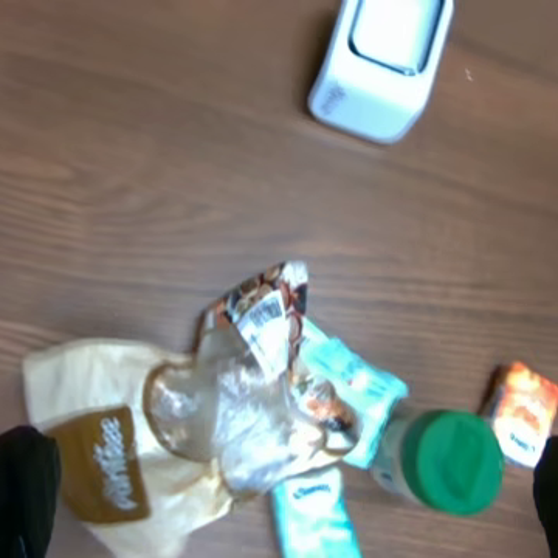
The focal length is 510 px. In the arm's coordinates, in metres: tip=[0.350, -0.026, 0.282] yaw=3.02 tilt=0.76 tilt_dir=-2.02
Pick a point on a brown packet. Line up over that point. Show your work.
Brown packet: pixel (227, 405)
Going straight down, the gripper lands at: (174, 423)
Offset right in the image ≈ 0.028 m
Offset up in the image ≈ 0.013 m
Image right, in the arm's axes = (cos(yaw), sin(yaw)) = (cos(3.02), sin(3.02)) = (-0.993, 0.121)
Image up, in the arm's axes = (-sin(yaw), cos(yaw)) = (-0.121, -0.993)
Move = offset right × image right + offset up × image up = 0.028 × (-0.993, 0.121) + 0.013 × (-0.121, -0.993) = (-0.029, -0.010) m
New position = tip + move = (0.350, -0.026) + (-0.029, -0.010) = (0.321, -0.036) m
Length of the move = √((-0.029)² + (-0.010)²) = 0.031 m
Lined up already (within 0.02 m)? 0.031 ≥ 0.02, so no
